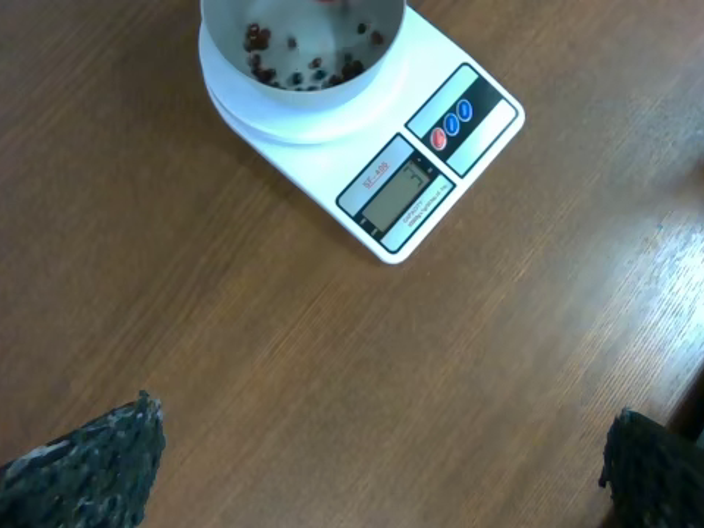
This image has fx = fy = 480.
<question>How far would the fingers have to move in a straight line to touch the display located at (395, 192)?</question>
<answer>249 mm.</answer>
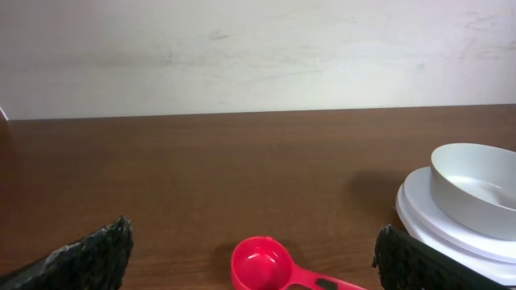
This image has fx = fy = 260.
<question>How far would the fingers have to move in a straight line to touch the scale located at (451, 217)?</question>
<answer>265 mm.</answer>
